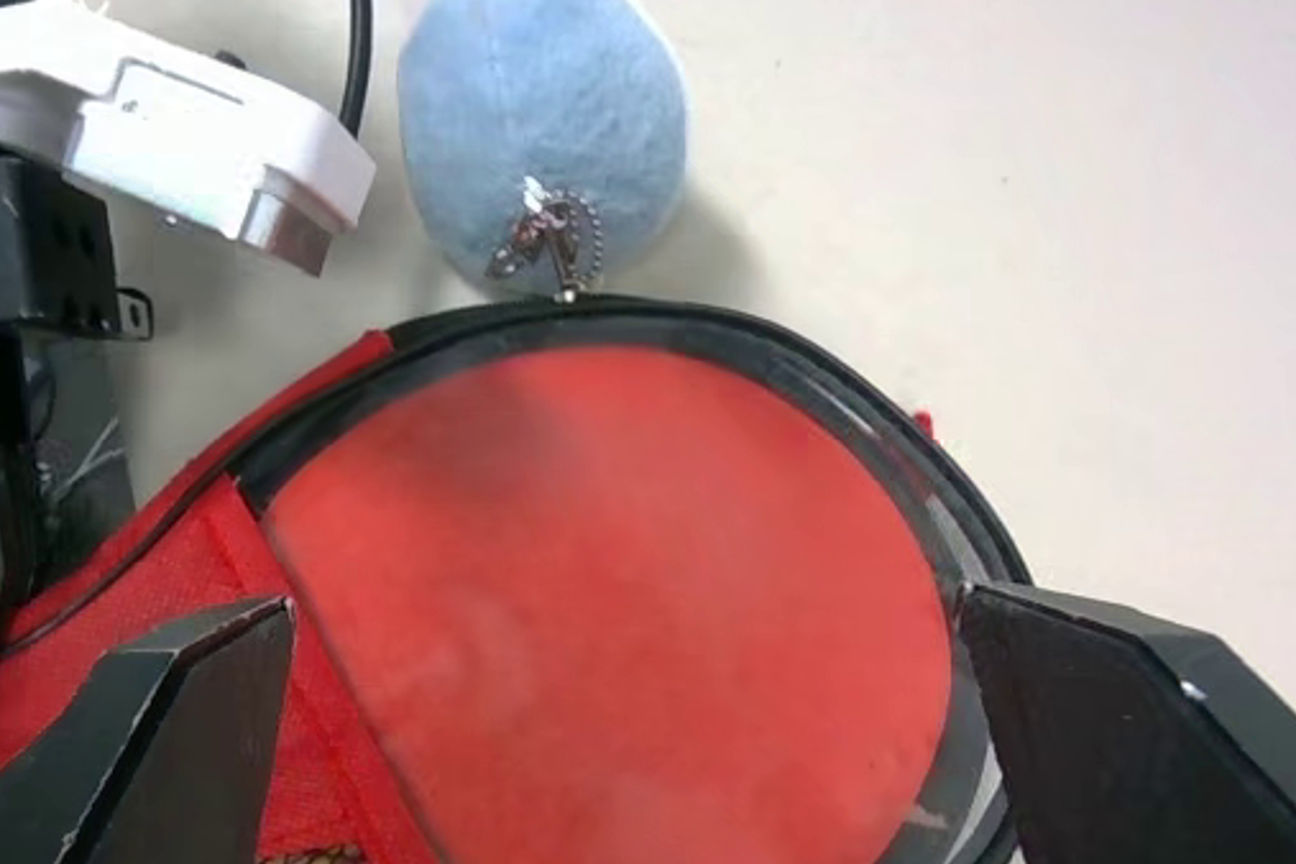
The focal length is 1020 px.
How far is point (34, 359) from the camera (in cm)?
21.6
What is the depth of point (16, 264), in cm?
16.9
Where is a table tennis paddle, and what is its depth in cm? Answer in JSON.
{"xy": [614, 650], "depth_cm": 21.6}
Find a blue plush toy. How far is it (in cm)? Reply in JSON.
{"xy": [543, 103], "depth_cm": 23.9}
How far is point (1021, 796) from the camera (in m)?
0.091
